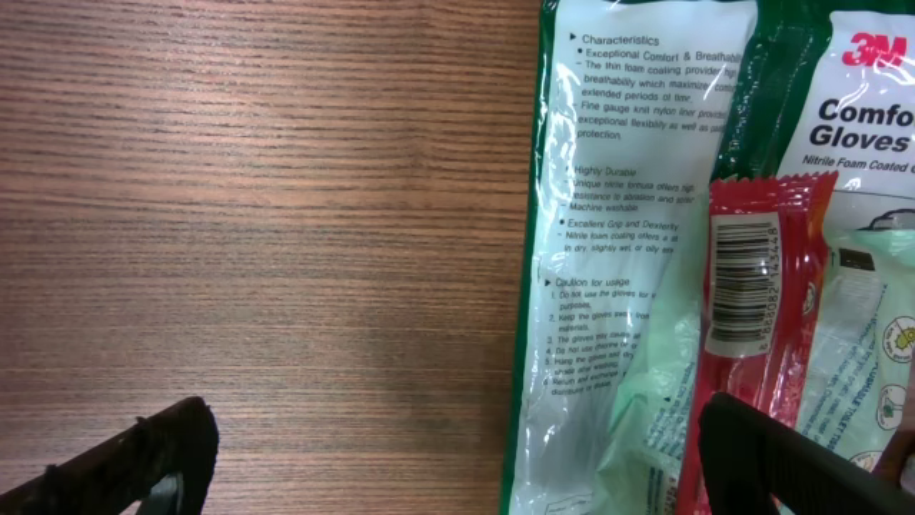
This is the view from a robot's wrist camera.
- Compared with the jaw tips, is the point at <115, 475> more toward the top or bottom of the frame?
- Bottom.
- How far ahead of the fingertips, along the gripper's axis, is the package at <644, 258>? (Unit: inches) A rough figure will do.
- 2 in.
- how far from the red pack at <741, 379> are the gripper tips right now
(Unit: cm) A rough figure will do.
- 7 cm.
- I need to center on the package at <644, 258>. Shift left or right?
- Right.
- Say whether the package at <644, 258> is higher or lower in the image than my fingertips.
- Higher.
